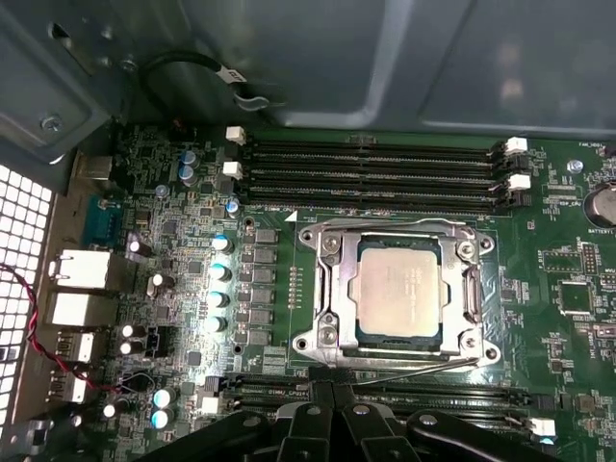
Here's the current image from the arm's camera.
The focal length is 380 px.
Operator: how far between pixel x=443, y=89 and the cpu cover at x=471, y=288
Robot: approximately 9.8 cm
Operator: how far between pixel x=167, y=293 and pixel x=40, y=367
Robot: approximately 6.2 cm
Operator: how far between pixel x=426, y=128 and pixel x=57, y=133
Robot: approximately 17.9 cm
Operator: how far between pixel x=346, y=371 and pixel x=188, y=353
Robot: approximately 8.0 cm
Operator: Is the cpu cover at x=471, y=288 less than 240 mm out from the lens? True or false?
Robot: true
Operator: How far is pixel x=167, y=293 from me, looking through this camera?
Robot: approximately 19.8 cm
